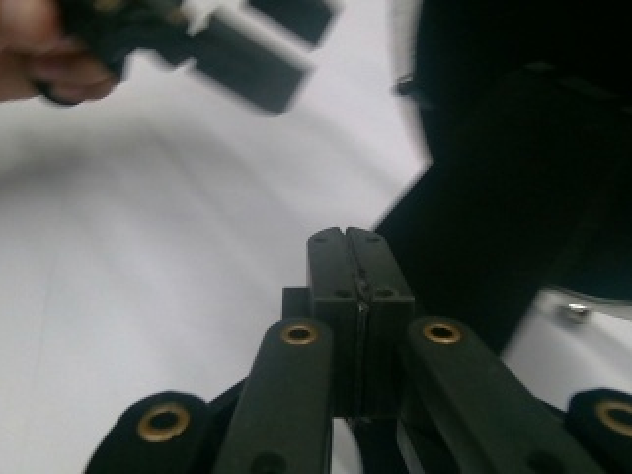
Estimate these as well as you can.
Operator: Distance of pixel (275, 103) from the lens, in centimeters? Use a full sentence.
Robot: Seen from the camera, pixel (275, 103) lies at a depth of 17.1 centimeters.
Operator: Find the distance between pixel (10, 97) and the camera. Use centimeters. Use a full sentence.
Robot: Pixel (10, 97) sits 20.9 centimeters from the camera.
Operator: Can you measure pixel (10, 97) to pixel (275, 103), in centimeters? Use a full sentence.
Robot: The distance separating pixel (10, 97) and pixel (275, 103) is roughly 14.2 centimeters.
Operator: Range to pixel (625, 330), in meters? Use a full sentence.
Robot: Pixel (625, 330) is at a depth of 0.186 meters.
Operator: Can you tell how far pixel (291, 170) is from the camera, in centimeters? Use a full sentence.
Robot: The estimated depth of pixel (291, 170) from the camera is 25.0 centimeters.
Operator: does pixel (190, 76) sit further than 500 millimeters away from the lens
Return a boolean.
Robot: false
